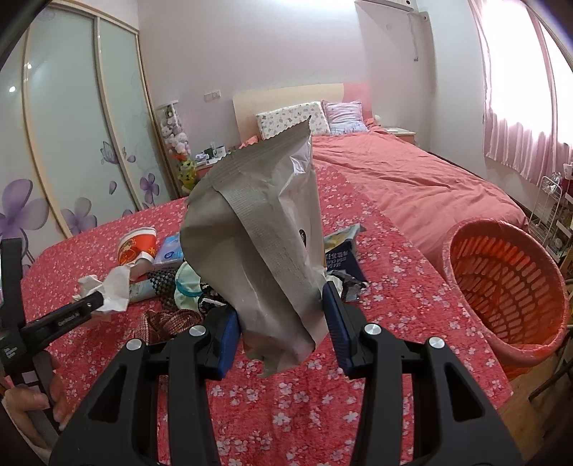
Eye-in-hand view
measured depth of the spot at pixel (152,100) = 1.7 meters.
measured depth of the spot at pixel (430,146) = 2.5 meters.
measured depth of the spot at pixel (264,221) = 0.1 meters.
